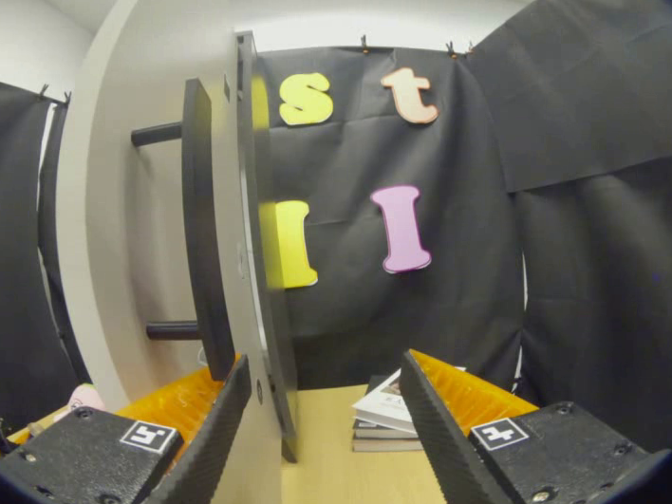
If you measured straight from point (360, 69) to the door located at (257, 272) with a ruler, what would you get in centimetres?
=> 99 cm
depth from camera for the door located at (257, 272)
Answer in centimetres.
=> 43 cm
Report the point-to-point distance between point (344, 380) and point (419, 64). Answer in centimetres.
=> 135 cm
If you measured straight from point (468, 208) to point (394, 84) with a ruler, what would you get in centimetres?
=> 57 cm
